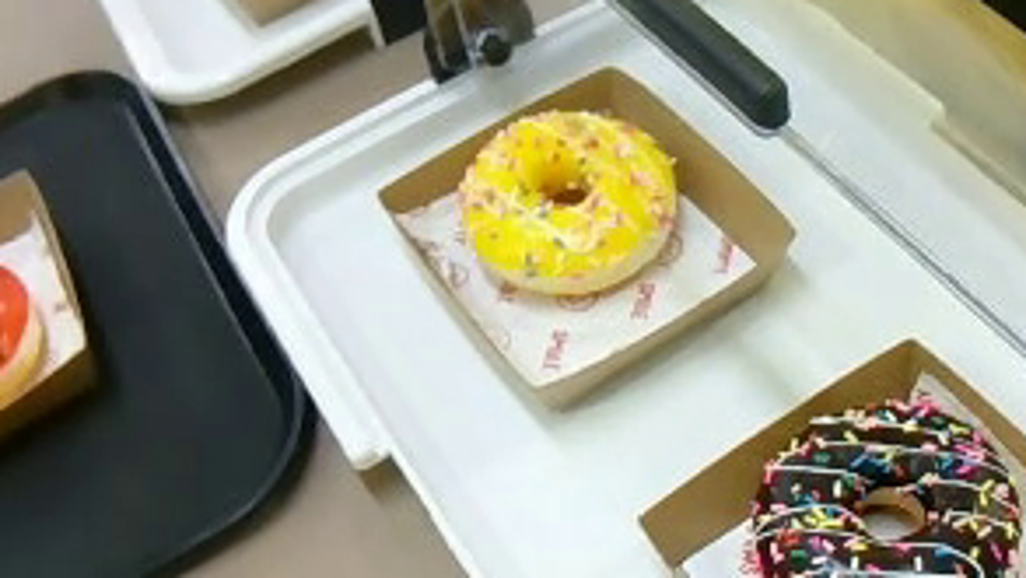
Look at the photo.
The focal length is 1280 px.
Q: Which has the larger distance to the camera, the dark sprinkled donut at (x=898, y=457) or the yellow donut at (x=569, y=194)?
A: The yellow donut.
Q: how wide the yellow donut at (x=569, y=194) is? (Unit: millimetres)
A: ~96 mm.
